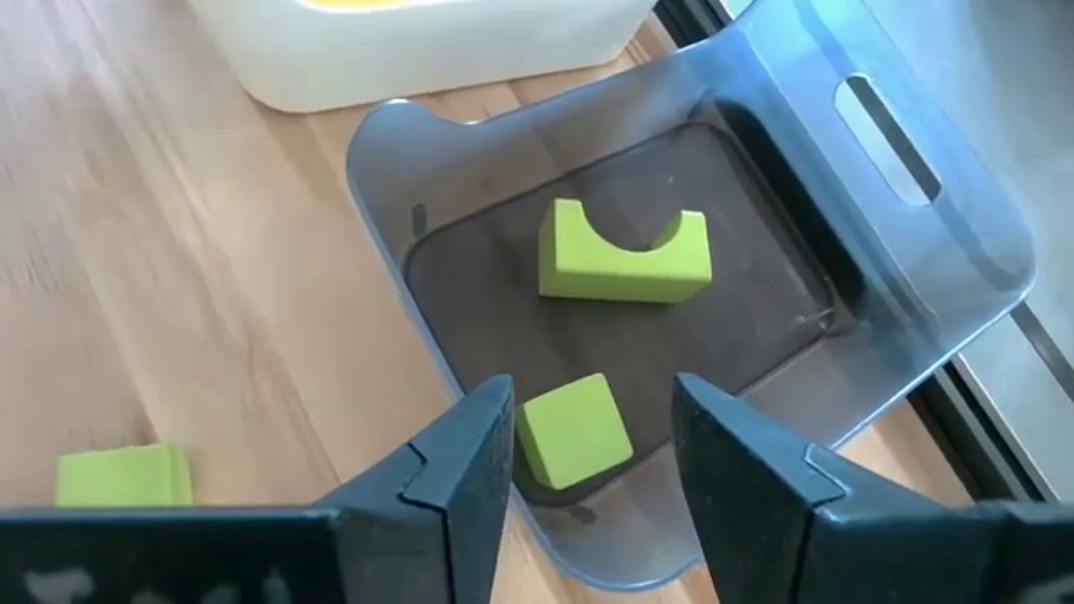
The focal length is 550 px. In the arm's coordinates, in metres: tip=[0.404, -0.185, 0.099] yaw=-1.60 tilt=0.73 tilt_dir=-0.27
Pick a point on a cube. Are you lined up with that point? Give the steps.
Cube: at (576, 432)
Spot straight below the gripper: (532, 436)
Gap right in the image: about 0.015 m
Gap up in the image: about 0.002 m
Image right, in the arm's axes = (cos(yaw), sin(yaw)) = (cos(-1.60), sin(-1.60)) = (-0.029, -1.000)
Image up, in the arm's axes = (-sin(yaw), cos(yaw)) = (1.000, -0.029)
Move = gap right * image right + gap up * image up = 0.015 * (-0.029, -1.000) + 0.002 * (1.000, -0.029) = (0.002, -0.015) m
New position = tip + move = (0.404, -0.185) + (0.002, -0.015) = (0.406, -0.200) m
Length of the move = sqrt(0.002^2 + (-0.015)^2) = 0.015 m
Lined up (within 0.02 m)? 0.015 < 0.02, so yes
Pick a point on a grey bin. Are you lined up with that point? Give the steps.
Grey bin: at (789, 185)
Spot straight below the gripper: (532, 436)
Gap right in the image: about 0.125 m
Gap up in the image: about 0.121 m
Image right, in the arm's axes = (cos(yaw), sin(yaw)) = (cos(-1.60), sin(-1.60)) = (-0.029, -1.000)
Image up, in the arm's axes = (-sin(yaw), cos(yaw)) = (1.000, -0.029)
Move = gap right * image right + gap up * image up = 0.125 * (-0.029, -1.000) + 0.121 * (1.000, -0.029) = (0.117, -0.129) m
New position = tip + move = (0.404, -0.185) + (0.117, -0.129) = (0.521, -0.314) m
Length of the move = sqrt(0.117^2 + (-0.129)^2) = 0.174 m
Lined up (within 0.02 m)? 0.174 >= 0.02, so no
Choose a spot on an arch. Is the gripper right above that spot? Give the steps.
Arch: at (621, 257)
Spot straight below the gripper: (532, 436)
Gap right in the image: about 0.032 m
Gap up in the image: about 0.065 m
Image right, in the arm's axes = (cos(yaw), sin(yaw)) = (cos(-1.60), sin(-1.60)) = (-0.029, -1.000)
Image up, in the arm's axes = (-sin(yaw), cos(yaw)) = (1.000, -0.029)
Move = gap right * image right + gap up * image up = 0.032 * (-0.029, -1.000) + 0.065 * (1.000, -0.029) = (0.064, -0.034) m
New position = tip + move = (0.404, -0.185) + (0.064, -0.034) = (0.468, -0.219) m
Length of the move = sqrt(0.064^2 + (-0.034)^2) = 0.072 m
Lined up (within 0.02 m)? 0.072 >= 0.02, so no
